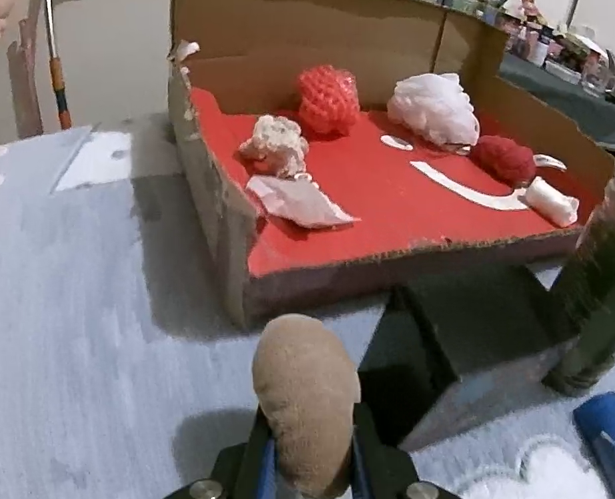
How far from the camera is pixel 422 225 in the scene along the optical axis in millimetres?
265

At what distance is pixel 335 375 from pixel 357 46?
368 millimetres

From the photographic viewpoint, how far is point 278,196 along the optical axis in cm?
23.5

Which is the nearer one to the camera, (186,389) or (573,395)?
(186,389)

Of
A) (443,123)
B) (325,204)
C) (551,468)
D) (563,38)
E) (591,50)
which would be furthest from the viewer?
(563,38)

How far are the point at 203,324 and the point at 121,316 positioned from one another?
4.1cm

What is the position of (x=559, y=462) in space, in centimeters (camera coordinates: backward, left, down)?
(-14.7, -12.0, 9.6)

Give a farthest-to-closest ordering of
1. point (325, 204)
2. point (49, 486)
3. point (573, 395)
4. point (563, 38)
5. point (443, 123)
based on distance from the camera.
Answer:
1. point (563, 38)
2. point (443, 123)
3. point (325, 204)
4. point (573, 395)
5. point (49, 486)

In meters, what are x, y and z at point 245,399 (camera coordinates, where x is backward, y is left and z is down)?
(-0.156, 0.025, 0.060)

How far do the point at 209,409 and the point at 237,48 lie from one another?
311 millimetres

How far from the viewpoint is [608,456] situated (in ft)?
0.47

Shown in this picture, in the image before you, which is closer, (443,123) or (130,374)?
(130,374)

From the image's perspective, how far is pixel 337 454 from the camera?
9.0 cm

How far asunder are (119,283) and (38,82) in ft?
3.84

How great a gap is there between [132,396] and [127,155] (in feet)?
0.70

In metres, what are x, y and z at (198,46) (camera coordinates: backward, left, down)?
(-0.300, 0.088, -0.170)

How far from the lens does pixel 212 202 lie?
18.3 cm

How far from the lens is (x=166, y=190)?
264 millimetres

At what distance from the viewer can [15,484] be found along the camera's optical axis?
0.352 ft

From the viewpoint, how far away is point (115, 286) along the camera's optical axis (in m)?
0.19

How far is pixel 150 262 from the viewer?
210mm

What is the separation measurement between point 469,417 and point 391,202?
6.80 inches

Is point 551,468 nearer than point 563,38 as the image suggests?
Yes
